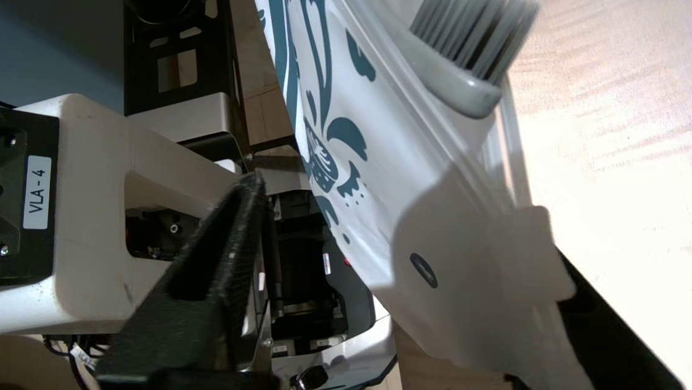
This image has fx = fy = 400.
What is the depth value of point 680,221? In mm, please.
roughly 214 millimetres
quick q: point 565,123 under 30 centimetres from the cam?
yes
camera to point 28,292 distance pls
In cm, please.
roughly 19.9 centimetres
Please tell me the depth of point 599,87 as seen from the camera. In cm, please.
roughly 23.9 centimetres
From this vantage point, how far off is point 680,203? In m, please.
roughly 0.216 metres
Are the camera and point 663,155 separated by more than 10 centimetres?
yes
